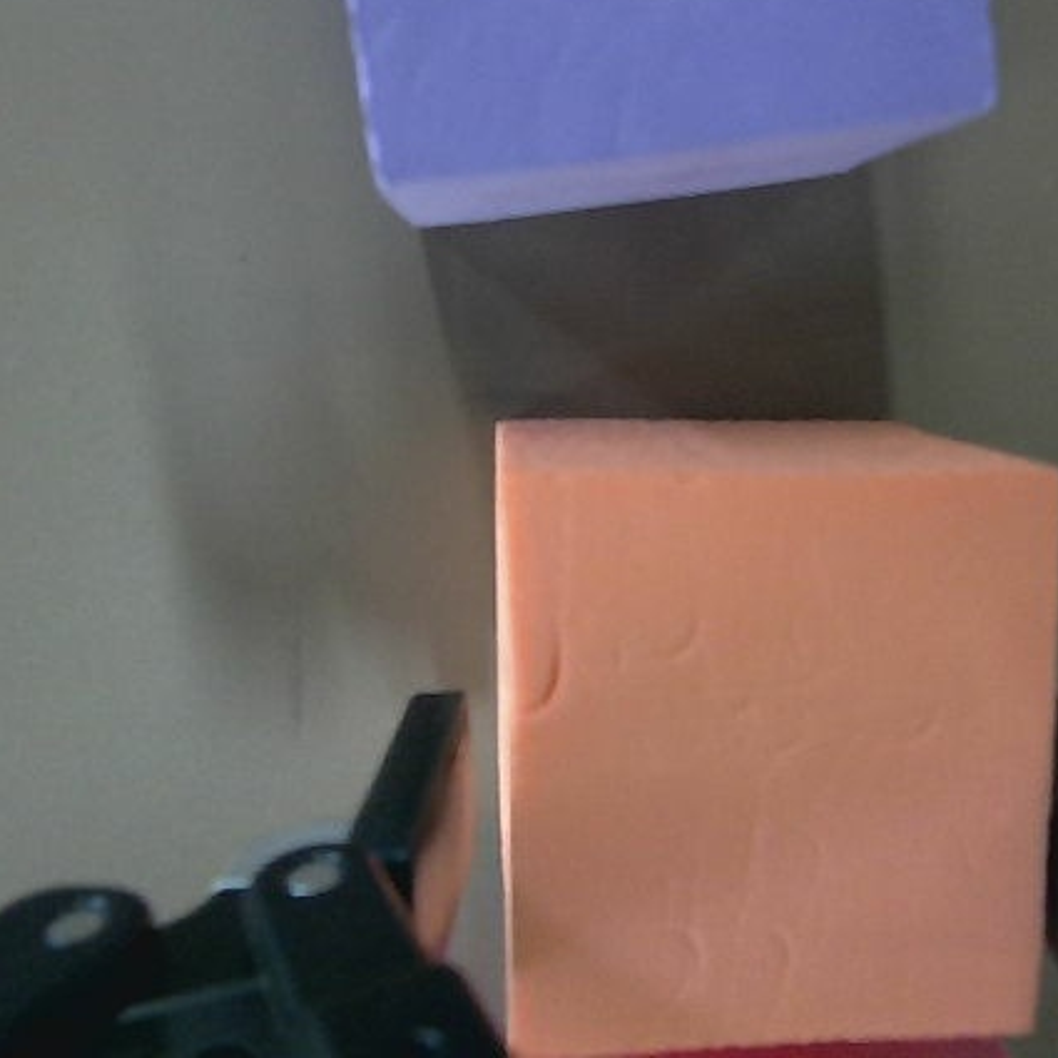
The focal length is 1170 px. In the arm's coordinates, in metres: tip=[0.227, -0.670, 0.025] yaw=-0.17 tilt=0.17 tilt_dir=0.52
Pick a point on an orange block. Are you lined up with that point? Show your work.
Orange block: at (782, 738)
Where the gripper would land: (733, 738)
Error right in the image ≈ -0.002 m
Error up in the image ≈ 0.014 m
Image right, in the arm's axes = (cos(yaw), sin(yaw)) = (cos(-0.17), sin(-0.17)) = (0.986, -0.169)
Image up, in the arm's axes = (-sin(yaw), cos(yaw)) = (0.169, 0.986)
Move = error right * image right + error up * image up = -0.002 * (0.986, -0.169) + 0.014 * (0.169, 0.986) = (0.000, 0.014) m
New position = tip + move = (0.227, -0.670) + (0.000, 0.014) = (0.227, -0.656) m
Length of the move = sqrt(0.000^2 + 0.014^2) = 0.014 m
Lined up (within 0.02 m)? 0.014 < 0.02, so yes
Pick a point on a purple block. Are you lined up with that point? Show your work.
Purple block: at (655, 23)
Where the gripper would land: (733, 738)
Error right in the image ≈ -0.014 m
Error up in the image ≈ 0.084 m
Image right, in the arm's axes = (cos(yaw), sin(yaw)) = (cos(-0.17), sin(-0.17)) = (0.986, -0.169)
Image up, in the arm's axes = (-sin(yaw), cos(yaw)) = (0.169, 0.986)
Move = error right * image right + error up * image up = -0.014 * (0.986, -0.169) + 0.084 * (0.169, 0.986) = (0.000, 0.085) m
New position = tip + move = (0.227, -0.670) + (0.000, 0.085) = (0.227, -0.585) m
Length of the move = sqrt(0.000^2 + 0.085^2) = 0.085 m
Lined up (within 0.02 m)? 0.085 >= 0.02, so no
